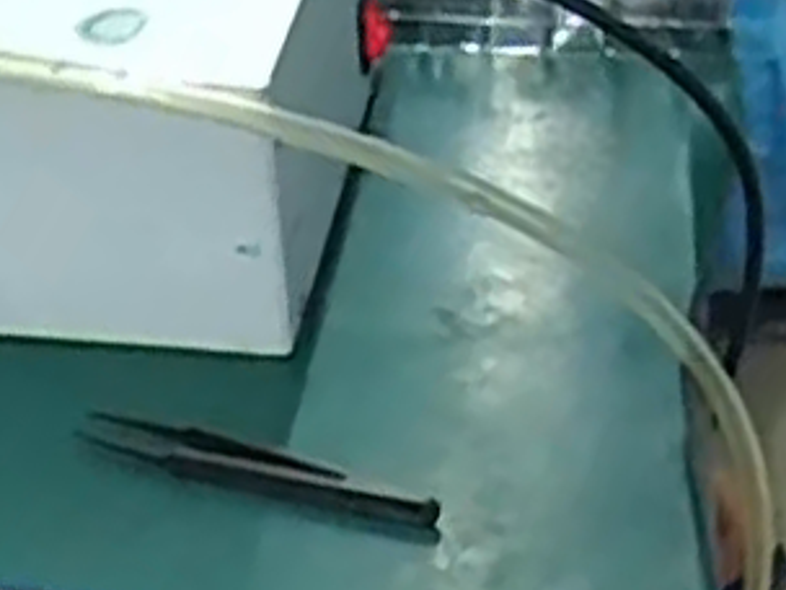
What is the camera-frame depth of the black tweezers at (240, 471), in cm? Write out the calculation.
Edge pixels: (86, 421), (439, 520)
Real size across the view ≈ 10.5 cm
Size in pixels = √((439 - 86)² + (520 - 421)²) = 367 px
Focal length ≈ 1570 px
Distance = focal length · real size / size in pixels = 1570 · 10.5 / 367 = 44.9 cm
